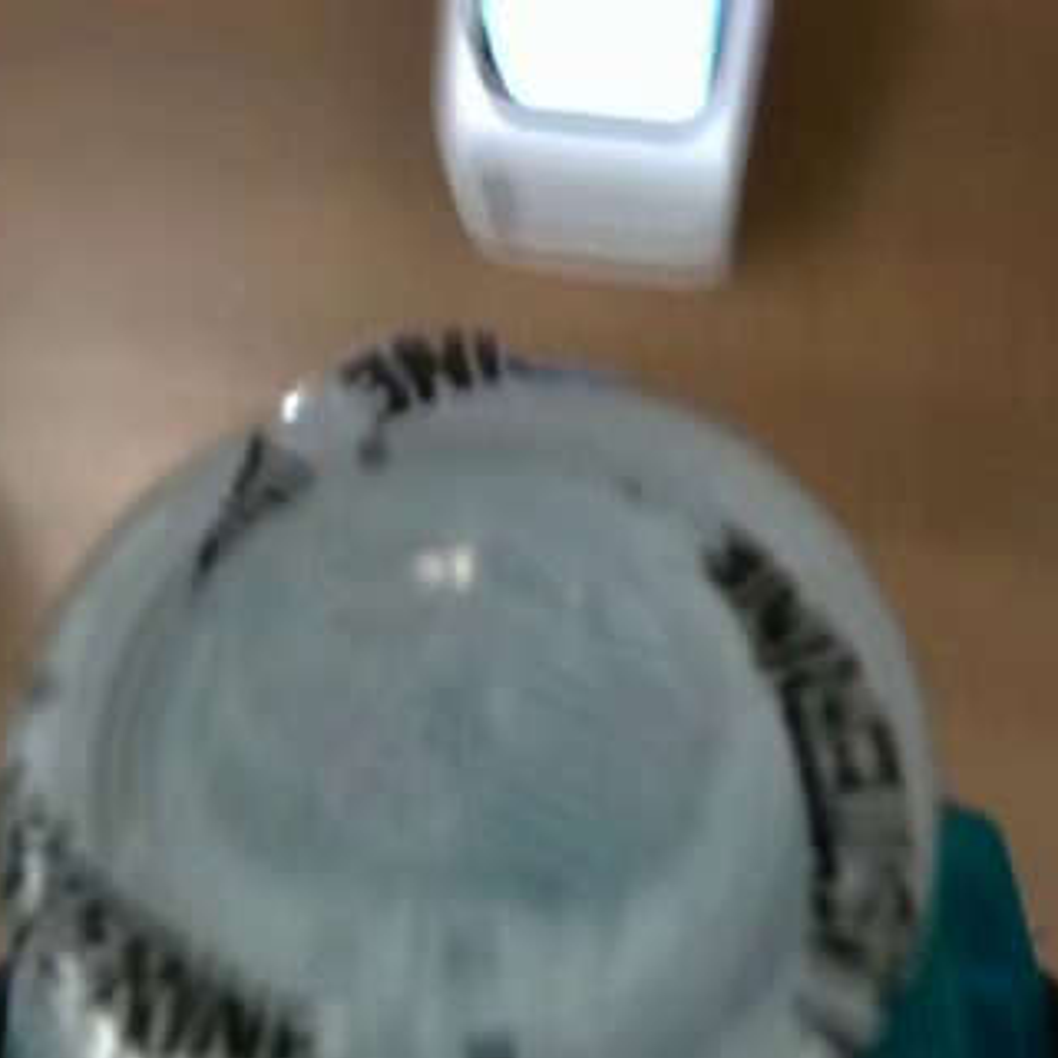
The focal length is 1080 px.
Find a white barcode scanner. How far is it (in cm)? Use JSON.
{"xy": [603, 133], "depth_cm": 31.0}
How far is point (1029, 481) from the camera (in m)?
0.35
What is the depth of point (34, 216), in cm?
41.3
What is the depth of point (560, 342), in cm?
37.6
